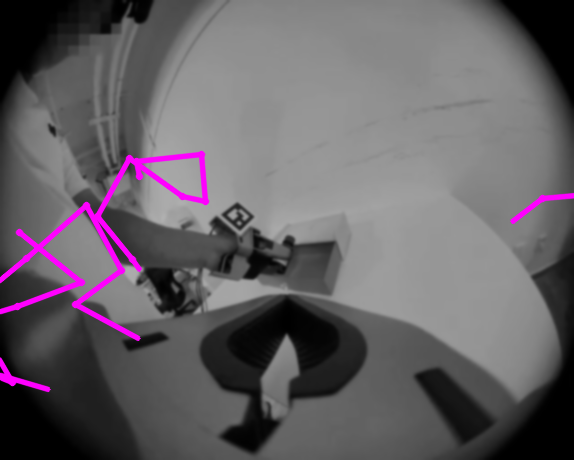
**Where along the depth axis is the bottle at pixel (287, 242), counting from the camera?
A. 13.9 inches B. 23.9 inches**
A

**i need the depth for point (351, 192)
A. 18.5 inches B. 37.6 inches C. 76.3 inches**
A

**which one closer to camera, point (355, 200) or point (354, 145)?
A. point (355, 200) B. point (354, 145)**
B

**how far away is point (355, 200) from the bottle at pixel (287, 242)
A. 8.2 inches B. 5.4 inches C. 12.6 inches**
C

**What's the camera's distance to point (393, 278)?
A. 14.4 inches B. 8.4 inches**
B

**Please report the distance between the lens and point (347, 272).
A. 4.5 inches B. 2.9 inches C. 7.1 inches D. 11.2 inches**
D

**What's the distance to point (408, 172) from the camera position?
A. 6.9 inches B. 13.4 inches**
B

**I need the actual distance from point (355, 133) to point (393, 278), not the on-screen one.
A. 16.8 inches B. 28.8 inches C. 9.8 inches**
A

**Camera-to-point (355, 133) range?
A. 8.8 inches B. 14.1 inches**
B

